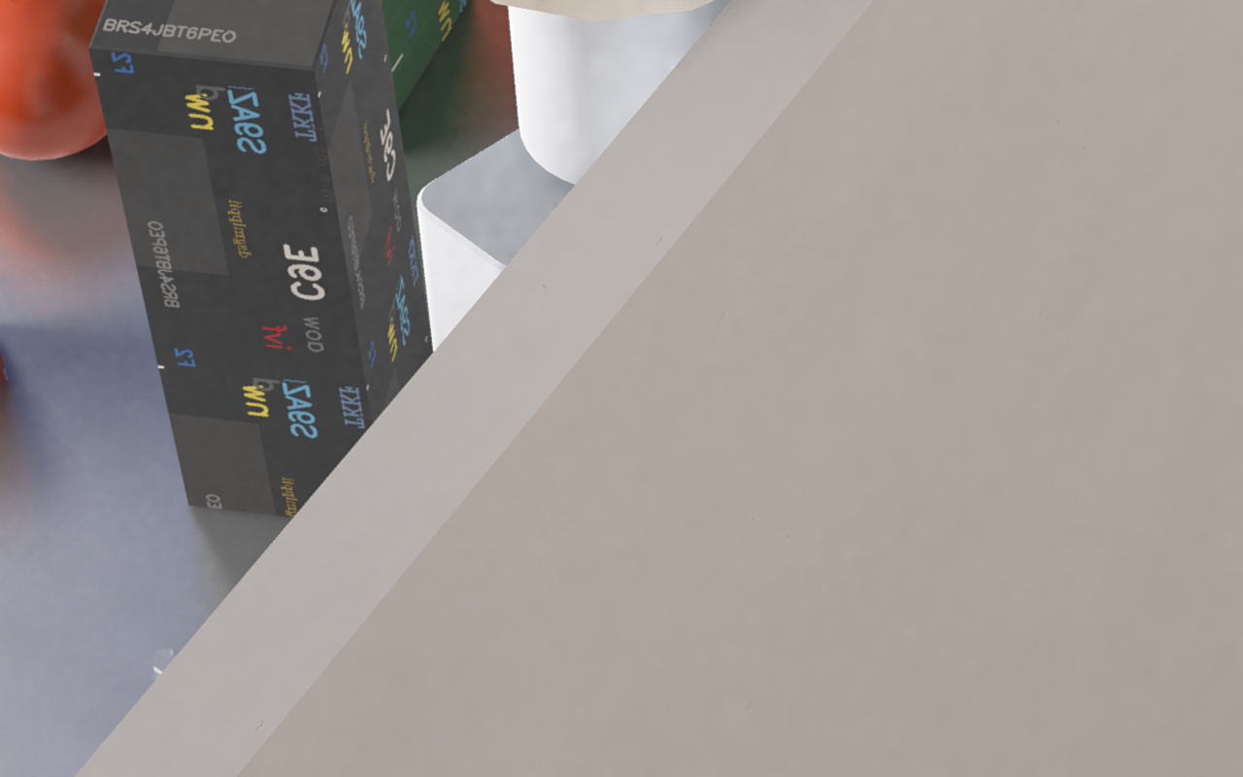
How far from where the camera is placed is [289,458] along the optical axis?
55.20 inches

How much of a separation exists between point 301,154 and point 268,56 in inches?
1.46

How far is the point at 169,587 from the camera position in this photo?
1412 mm

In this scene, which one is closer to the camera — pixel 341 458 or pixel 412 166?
pixel 341 458

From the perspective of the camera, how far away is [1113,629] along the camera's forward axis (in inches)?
38.86

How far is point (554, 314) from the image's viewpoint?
690 mm

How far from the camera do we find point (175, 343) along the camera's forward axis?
1.368 meters

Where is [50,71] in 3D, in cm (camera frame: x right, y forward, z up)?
(-18.7, 148.7, 10.4)

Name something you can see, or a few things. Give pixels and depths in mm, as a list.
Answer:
- box (264, 231): 1319 mm

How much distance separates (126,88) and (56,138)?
223mm

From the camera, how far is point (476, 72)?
1.546 m

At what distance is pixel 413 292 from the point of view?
1416mm

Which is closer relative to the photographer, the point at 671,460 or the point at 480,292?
the point at 671,460

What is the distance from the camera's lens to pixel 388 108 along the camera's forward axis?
1.356 metres

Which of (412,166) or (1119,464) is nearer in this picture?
(1119,464)

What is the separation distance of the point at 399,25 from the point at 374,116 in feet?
0.593

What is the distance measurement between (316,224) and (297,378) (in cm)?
7.3

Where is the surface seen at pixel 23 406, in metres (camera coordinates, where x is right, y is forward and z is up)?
(-0.193, 1.463, -0.006)
